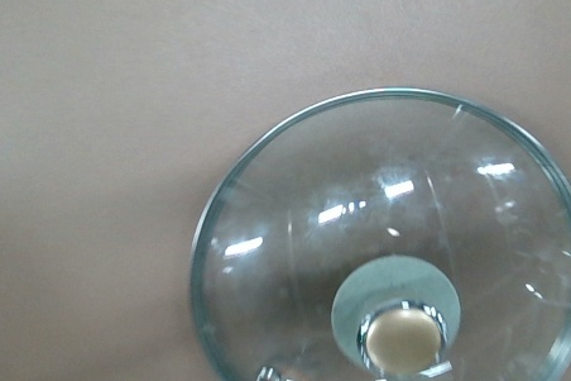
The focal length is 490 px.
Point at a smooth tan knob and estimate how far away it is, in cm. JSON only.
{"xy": [401, 338], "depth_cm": 23.8}
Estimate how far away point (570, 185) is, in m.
0.280
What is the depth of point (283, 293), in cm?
29.7
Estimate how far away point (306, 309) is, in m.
0.299
